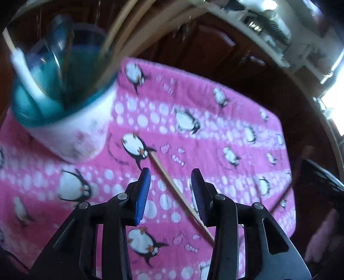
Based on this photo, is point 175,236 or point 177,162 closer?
point 175,236

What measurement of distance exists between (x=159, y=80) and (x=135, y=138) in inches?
4.78

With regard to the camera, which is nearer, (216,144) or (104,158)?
(104,158)

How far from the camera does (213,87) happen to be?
0.274 metres

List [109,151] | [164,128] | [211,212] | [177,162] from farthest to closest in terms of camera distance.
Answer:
[164,128]
[177,162]
[109,151]
[211,212]

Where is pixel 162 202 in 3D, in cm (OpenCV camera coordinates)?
(-1.0, 8.3, 16.6)

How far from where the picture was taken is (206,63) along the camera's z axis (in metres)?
0.658

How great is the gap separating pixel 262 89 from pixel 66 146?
3.901 feet

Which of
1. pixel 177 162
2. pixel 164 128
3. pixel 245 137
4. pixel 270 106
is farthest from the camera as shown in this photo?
pixel 270 106

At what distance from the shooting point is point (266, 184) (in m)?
0.253

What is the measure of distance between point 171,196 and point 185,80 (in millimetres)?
217

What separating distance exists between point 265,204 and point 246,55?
0.798 metres

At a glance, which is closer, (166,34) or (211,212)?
(211,212)

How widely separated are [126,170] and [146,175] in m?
0.078

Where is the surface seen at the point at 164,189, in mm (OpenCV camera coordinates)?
(-8, 68, 176)

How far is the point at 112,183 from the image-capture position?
0.156 metres

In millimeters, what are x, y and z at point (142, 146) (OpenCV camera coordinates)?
(-41, 9, 197)

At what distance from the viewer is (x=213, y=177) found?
0.701 feet

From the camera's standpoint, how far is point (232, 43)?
0.532m

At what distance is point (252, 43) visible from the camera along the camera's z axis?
499 millimetres

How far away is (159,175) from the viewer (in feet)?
0.605

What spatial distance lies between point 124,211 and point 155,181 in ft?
0.369

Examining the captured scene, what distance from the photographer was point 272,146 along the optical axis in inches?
13.18
